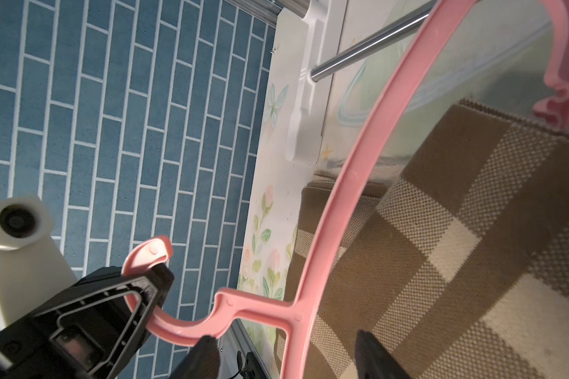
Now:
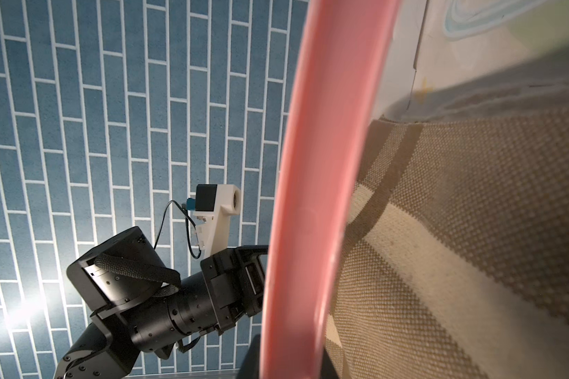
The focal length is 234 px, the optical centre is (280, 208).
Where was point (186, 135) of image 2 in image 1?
[117, 153]
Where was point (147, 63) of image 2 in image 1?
[79, 76]
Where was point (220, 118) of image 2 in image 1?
[157, 142]
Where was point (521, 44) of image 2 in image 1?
hidden
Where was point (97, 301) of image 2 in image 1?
moved
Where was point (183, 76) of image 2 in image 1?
[120, 96]
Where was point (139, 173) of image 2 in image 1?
[52, 187]
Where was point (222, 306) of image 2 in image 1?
moved
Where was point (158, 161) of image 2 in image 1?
[80, 175]
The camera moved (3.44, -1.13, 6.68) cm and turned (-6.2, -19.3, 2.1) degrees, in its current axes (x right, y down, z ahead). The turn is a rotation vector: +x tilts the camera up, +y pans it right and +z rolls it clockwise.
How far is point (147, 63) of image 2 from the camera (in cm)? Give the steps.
Match in image 1: (79, 76)
Lens distortion: small, but non-square pixels can throw off triangulation
Depth by eye ≈ 47.3 cm
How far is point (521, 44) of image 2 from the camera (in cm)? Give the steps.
Match in image 1: hidden, so can't triangulate
Depth by eye ≈ 14.6 cm
